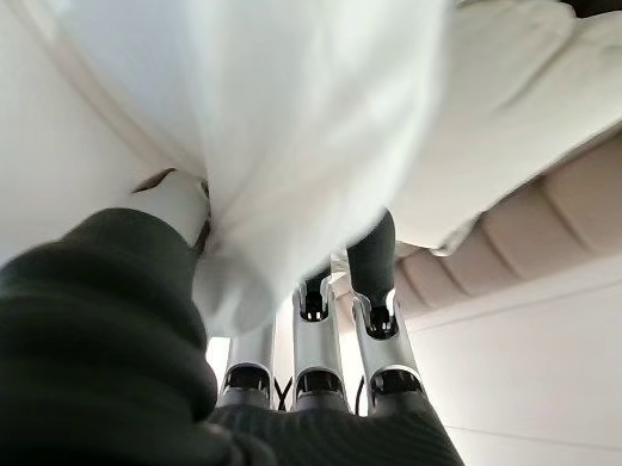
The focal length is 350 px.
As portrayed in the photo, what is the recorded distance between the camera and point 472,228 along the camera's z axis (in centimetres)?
86.6

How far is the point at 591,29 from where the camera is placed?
1.493ft

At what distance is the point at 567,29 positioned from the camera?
1.482 ft

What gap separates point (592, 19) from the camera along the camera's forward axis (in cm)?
45.3

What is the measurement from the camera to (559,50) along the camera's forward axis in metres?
0.460

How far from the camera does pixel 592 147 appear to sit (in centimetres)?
62.2

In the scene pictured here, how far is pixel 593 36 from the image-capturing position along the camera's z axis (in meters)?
0.458
